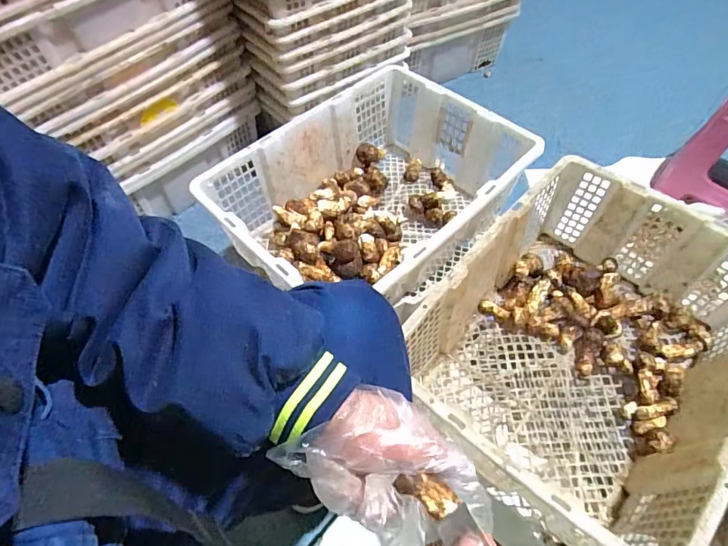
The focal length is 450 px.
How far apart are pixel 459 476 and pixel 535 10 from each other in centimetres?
139.9

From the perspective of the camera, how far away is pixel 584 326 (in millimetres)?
668

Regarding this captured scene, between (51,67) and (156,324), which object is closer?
(156,324)

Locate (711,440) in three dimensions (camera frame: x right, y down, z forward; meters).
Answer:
(0.369, 0.178, 0.477)

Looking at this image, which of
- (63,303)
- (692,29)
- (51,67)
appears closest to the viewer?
(63,303)

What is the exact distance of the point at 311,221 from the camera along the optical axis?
0.774 metres

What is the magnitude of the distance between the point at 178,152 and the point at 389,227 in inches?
20.41

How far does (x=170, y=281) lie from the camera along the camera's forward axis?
298 millimetres

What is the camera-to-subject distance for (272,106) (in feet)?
3.517

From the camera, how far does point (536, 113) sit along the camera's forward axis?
4.710 feet

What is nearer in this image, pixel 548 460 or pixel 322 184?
pixel 548 460

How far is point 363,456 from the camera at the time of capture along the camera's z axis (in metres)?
0.294

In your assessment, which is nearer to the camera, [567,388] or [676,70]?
[567,388]

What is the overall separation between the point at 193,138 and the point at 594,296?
86.2 centimetres

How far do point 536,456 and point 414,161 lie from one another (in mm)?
577

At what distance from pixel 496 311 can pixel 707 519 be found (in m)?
0.357

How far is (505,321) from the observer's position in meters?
0.702

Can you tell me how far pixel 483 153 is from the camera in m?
0.818

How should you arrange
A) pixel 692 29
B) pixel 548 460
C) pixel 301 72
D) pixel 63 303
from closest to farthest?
pixel 63 303, pixel 548 460, pixel 301 72, pixel 692 29

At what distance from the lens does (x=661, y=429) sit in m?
0.576

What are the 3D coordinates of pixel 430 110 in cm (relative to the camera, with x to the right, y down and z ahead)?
(12.8, -30.9, 85.8)

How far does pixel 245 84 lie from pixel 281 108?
3.73 inches

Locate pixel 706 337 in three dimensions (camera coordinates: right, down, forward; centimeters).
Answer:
(50.0, 9.5, 65.7)
